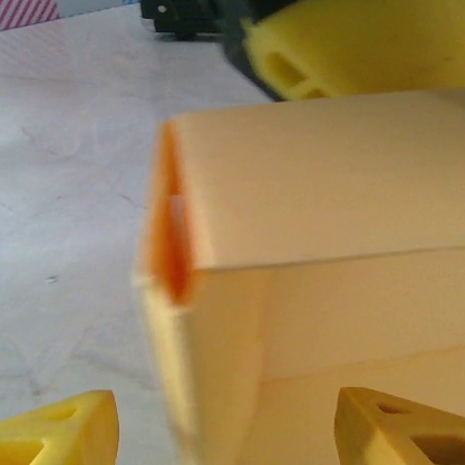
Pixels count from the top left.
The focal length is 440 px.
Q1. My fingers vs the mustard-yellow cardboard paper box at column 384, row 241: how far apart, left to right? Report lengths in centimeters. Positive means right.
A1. +2.0

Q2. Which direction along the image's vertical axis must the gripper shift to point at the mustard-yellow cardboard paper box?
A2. up

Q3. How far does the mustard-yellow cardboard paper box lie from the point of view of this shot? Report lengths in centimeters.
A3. 5.7

